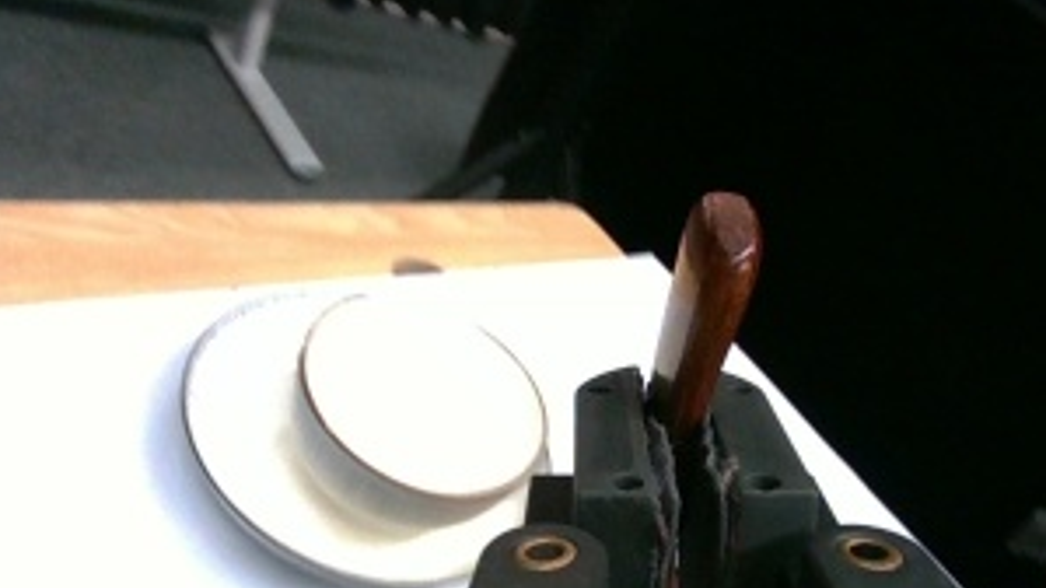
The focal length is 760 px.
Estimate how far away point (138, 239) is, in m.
0.430
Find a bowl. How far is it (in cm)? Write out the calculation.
Location: (411, 400)
Endpoints: (295, 393), (539, 441)
Span in pixels = √((539 − 295)² + (441 − 393)²) = 249 px
Physical span ≈ 10.9 cm
Depth = focal length × physical span / span in pixels = 760 × 10.9 / 249 = 33.3 cm
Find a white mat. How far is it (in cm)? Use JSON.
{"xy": [8, 498], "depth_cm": 28.5}
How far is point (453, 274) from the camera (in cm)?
53.7
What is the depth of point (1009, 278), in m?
1.173
